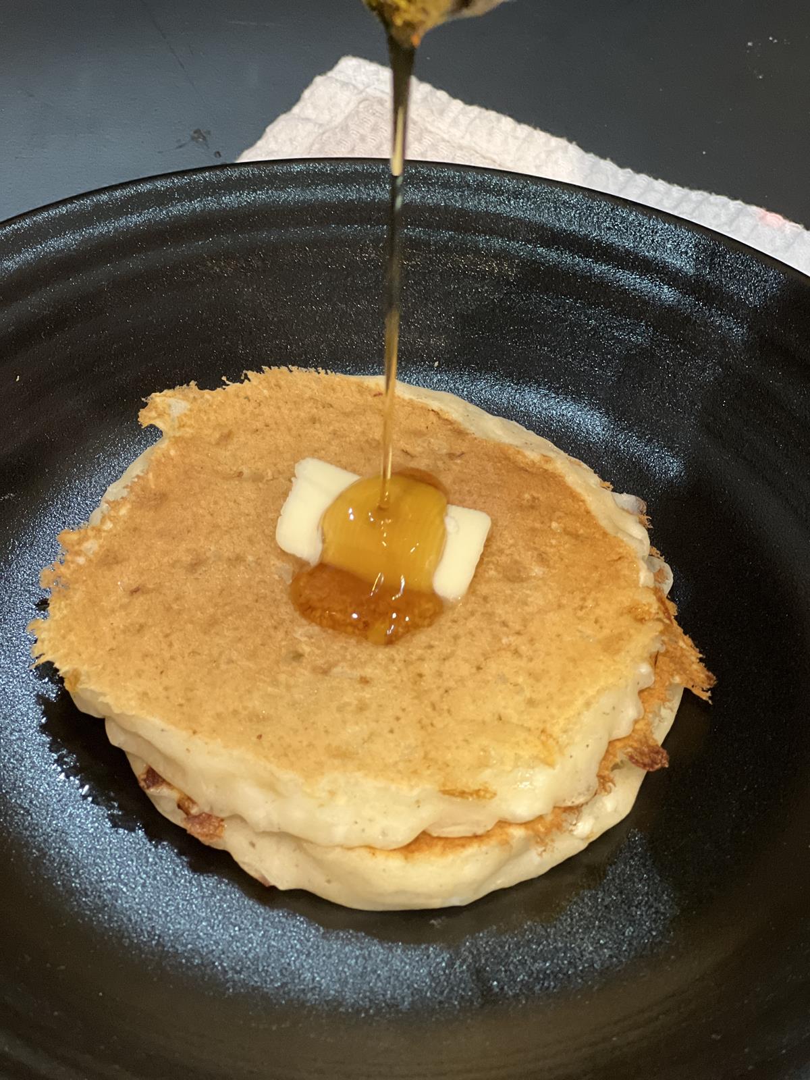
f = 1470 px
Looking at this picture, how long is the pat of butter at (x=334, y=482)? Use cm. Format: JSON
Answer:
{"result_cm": 3.9}
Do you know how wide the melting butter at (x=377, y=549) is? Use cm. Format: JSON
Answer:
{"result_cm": 3.9}
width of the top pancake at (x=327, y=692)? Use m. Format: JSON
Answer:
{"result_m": 0.116}
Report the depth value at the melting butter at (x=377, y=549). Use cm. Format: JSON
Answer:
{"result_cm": 28.2}
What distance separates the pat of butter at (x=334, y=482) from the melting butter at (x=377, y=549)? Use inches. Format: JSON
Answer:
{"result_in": 0.8}
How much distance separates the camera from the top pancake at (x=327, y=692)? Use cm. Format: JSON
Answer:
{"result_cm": 27.3}
